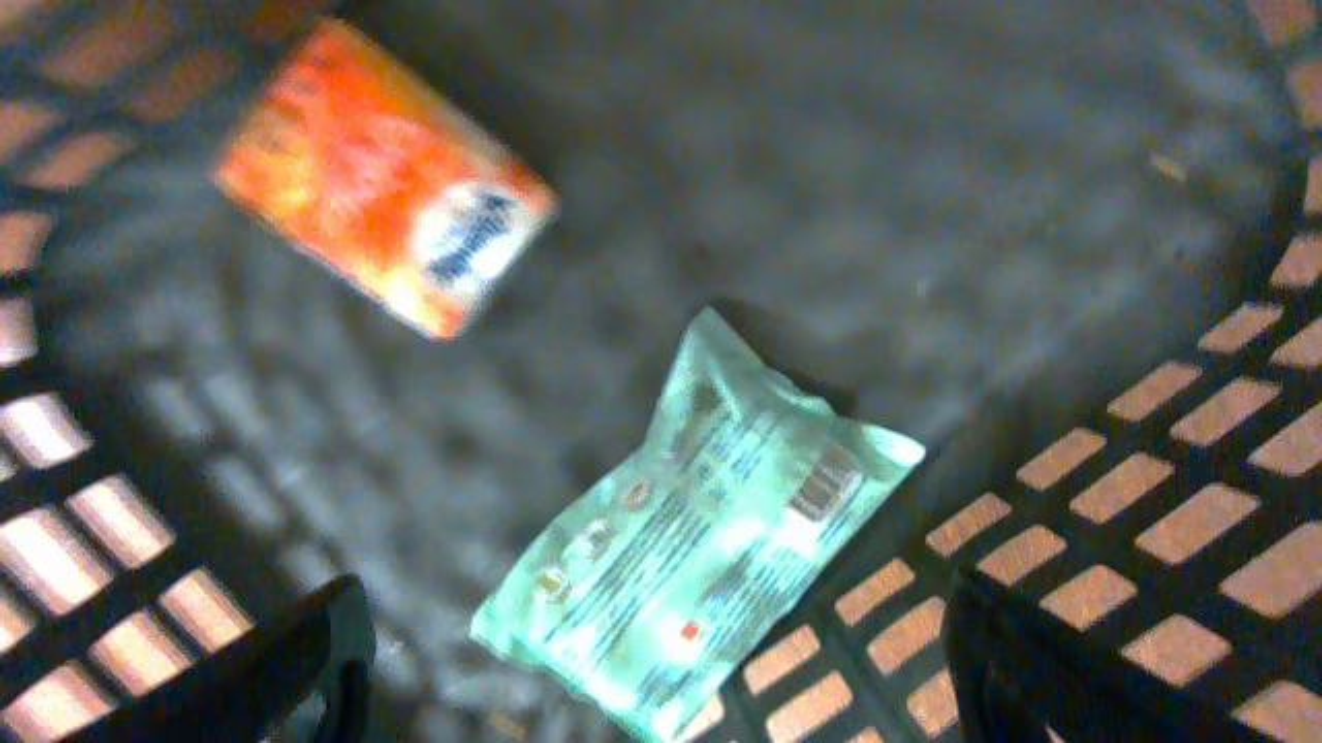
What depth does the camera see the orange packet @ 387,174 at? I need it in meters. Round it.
~0.17 m
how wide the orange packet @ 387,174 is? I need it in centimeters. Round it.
~8 cm
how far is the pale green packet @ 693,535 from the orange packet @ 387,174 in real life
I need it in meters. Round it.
~0.13 m
